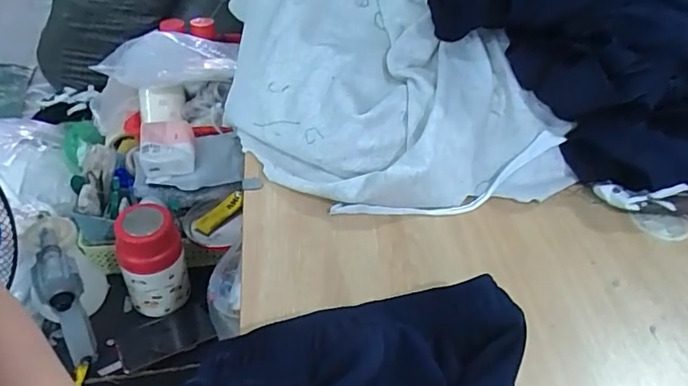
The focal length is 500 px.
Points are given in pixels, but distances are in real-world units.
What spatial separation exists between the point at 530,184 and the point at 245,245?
1.194ft

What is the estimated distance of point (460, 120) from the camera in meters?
0.58

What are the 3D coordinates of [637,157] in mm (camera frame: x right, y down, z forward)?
(360, -44, 606)

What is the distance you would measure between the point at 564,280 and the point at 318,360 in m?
0.29

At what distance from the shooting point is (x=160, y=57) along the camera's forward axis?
99.6 centimetres

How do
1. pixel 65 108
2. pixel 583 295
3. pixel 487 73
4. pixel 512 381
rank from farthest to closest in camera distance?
pixel 65 108
pixel 487 73
pixel 583 295
pixel 512 381

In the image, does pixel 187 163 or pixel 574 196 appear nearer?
pixel 574 196

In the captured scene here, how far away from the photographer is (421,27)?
2.189ft

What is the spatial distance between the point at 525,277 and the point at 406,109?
23.3 cm

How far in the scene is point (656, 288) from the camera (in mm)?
513

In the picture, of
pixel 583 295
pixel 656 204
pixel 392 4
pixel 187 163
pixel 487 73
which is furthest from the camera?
pixel 187 163

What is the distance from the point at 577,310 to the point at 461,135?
0.737 feet

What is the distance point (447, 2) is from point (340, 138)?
0.739 ft

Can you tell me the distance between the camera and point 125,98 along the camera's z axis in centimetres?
104.1

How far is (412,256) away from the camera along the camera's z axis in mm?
531

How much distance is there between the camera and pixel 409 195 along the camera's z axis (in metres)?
0.56

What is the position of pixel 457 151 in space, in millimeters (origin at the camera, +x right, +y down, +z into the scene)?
(132, -48, 577)

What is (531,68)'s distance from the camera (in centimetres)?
60.6

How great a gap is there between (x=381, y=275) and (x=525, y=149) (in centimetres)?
26.2

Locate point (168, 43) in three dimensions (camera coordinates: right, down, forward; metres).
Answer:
(-0.358, -0.306, 1.015)

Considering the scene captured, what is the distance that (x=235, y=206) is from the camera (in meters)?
0.92

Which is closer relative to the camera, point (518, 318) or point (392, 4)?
point (518, 318)
